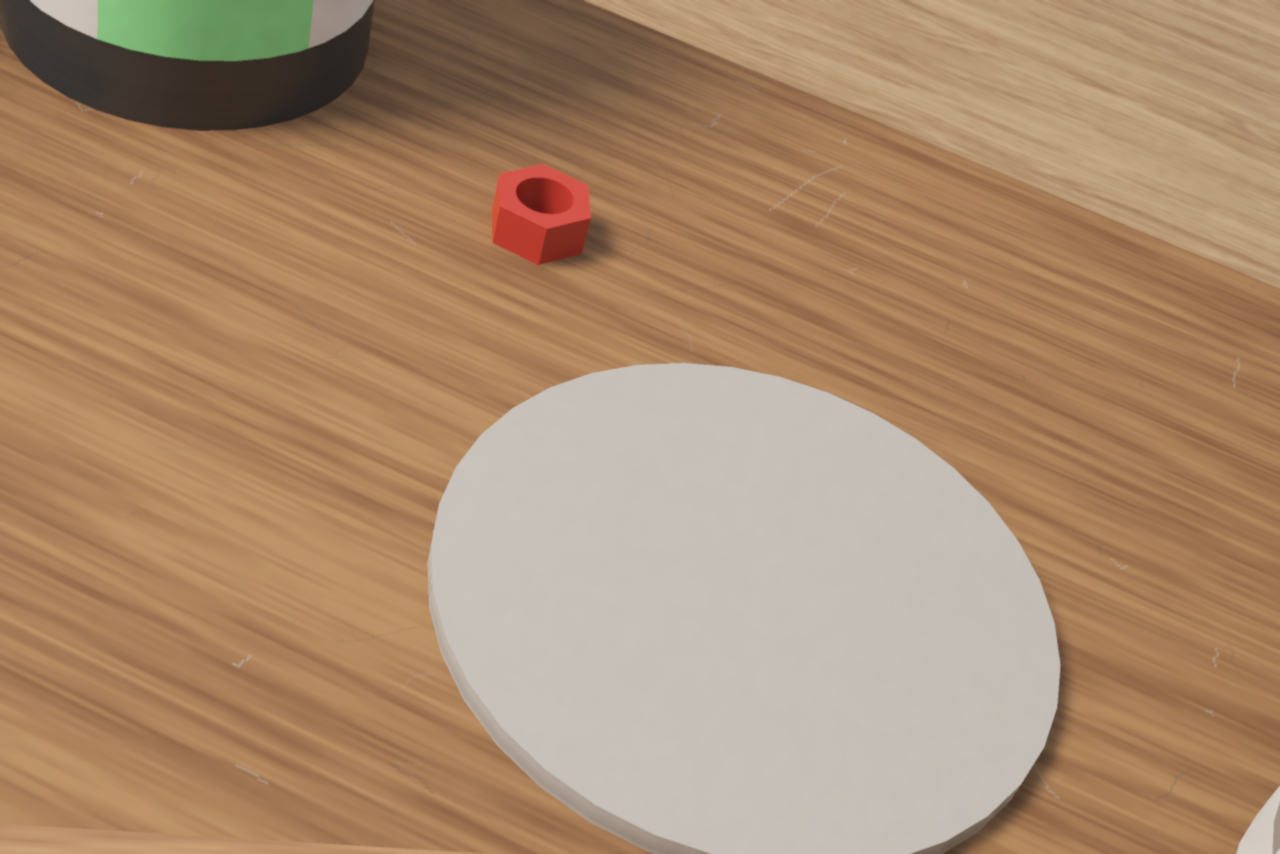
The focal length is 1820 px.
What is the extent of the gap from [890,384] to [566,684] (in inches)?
3.77

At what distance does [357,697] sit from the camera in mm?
244

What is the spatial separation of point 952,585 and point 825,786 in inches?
1.83

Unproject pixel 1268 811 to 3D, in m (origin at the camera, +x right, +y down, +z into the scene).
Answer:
(0.084, 0.052, 0.244)

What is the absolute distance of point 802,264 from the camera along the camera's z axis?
33.4cm

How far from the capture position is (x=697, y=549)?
0.272m

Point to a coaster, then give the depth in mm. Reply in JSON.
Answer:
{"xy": [741, 617], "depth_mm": 264}

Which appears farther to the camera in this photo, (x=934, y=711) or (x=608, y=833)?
(x=934, y=711)

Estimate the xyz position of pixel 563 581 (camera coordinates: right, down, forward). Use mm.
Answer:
(-11, 22, 261)

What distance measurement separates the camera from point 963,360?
324 mm

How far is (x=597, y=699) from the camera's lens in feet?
0.812

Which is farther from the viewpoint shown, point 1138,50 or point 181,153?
point 1138,50

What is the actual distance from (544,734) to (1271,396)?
168 millimetres

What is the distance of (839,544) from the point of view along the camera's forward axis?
0.915ft

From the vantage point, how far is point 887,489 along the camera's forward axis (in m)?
0.290

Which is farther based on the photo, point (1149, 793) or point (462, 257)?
point (462, 257)

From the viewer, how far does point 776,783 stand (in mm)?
244

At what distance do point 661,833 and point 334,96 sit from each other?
16.5 centimetres
